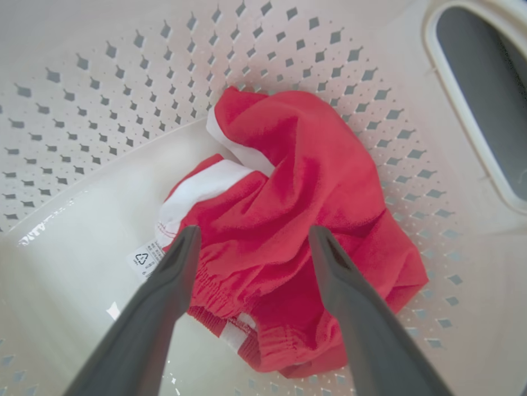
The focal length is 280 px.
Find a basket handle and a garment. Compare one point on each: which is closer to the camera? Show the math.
Basket handle: pixel (514, 17), depth ≈ 9.1 cm
Garment: pixel (302, 183), depth ≈ 13.1 cm
Depths: 9.1 < 13.1
Closer to the camera: basket handle
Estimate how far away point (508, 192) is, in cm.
12.1
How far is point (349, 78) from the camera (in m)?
0.150
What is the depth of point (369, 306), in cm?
6.9
